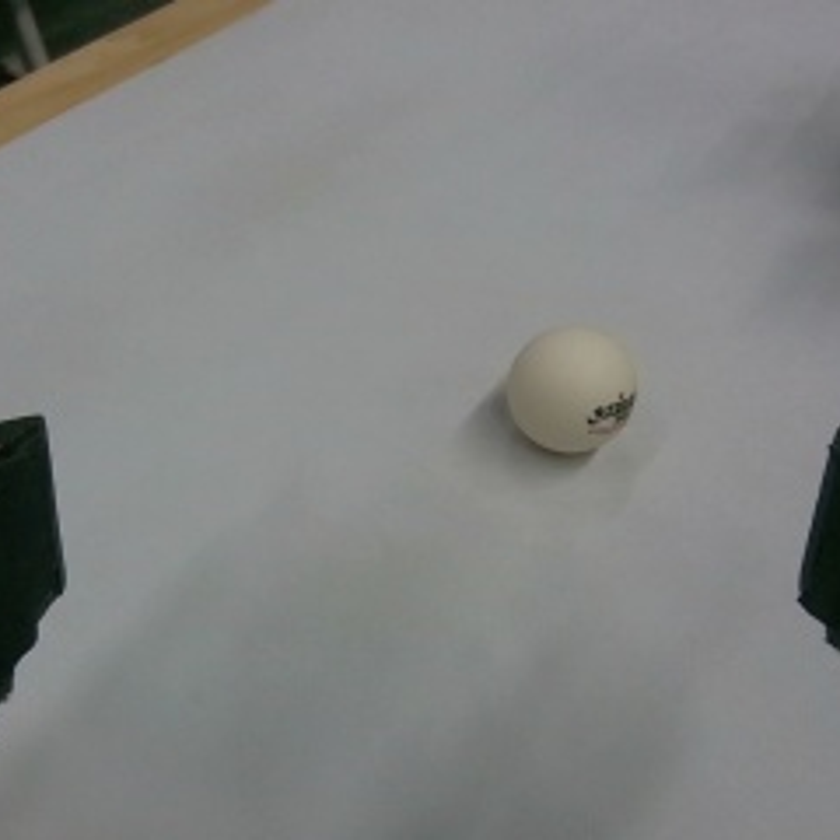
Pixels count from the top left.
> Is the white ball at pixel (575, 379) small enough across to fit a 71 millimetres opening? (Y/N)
Y
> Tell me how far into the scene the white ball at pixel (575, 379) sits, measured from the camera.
roughly 224 millimetres
